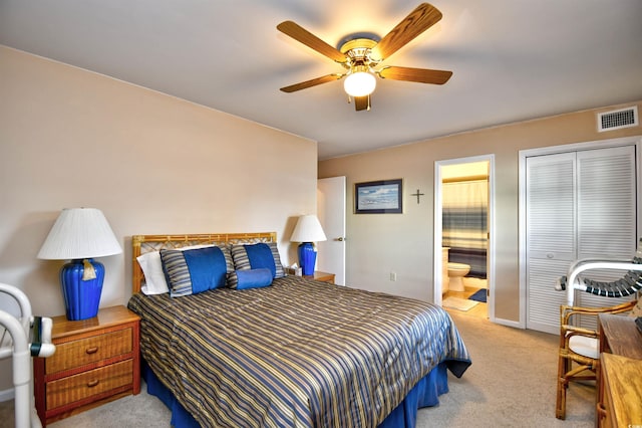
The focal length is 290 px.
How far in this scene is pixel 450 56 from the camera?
2.11 metres

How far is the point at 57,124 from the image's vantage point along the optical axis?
2.25 m

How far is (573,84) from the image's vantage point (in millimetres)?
2521

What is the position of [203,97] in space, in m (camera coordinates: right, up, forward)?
(-1.16, 1.14, 2.88)

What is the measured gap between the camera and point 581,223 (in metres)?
3.14

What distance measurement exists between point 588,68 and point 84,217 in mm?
3894

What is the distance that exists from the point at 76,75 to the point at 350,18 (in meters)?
2.21

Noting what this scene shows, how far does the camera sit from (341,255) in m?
4.90

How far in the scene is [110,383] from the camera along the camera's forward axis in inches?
80.7

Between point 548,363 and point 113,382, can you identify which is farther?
point 548,363

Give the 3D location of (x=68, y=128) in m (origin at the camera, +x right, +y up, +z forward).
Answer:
(-1.98, 0.67, 2.30)

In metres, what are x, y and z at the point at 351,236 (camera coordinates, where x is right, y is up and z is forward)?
(0.54, -0.40, 5.17)

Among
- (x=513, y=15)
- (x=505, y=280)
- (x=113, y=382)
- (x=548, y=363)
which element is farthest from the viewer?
(x=505, y=280)

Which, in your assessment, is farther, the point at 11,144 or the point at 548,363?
the point at 548,363

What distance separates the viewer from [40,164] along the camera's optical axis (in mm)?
2184

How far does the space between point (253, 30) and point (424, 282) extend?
3.76 metres

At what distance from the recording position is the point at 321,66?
2.27 meters

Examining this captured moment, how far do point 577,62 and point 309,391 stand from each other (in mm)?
2853

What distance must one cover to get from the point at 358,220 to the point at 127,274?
3.46m

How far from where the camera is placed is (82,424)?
1.85 m

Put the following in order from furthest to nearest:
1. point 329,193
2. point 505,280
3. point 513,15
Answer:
point 329,193
point 505,280
point 513,15

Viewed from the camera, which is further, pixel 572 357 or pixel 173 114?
pixel 173 114

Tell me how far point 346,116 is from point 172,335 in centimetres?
268
